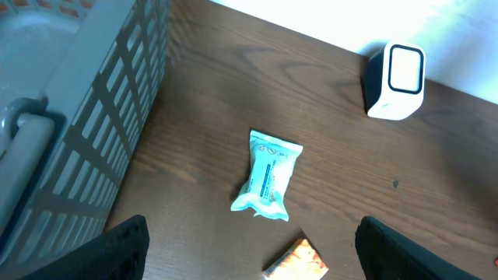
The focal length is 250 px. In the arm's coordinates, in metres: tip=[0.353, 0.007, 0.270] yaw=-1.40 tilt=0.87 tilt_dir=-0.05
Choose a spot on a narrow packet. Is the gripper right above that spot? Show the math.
Narrow packet: at (275, 152)
Going straight down, the gripper lands at: (198, 238)
Offset right in the picture ≈ 0.104 m
Offset up in the picture ≈ 0.123 m
Picture right, in the arm's axes = (cos(yaw), sin(yaw)) = (cos(-1.40), sin(-1.40)) = (0.170, -0.985)
Picture up, in the arm's axes = (-sin(yaw), cos(yaw)) = (0.985, 0.170)
Move = offset right · picture right + offset up · picture up = 0.104 · (0.170, -0.985) + 0.123 · (0.985, 0.170) = (0.139, -0.082) m
New position = tip + move = (0.353, 0.007) + (0.139, -0.082) = (0.492, -0.075) m
Distance to move = √(0.139² + (-0.082)²) = 0.161 m
Lined up (within 0.02 m)? 0.161 ≥ 0.02, so no
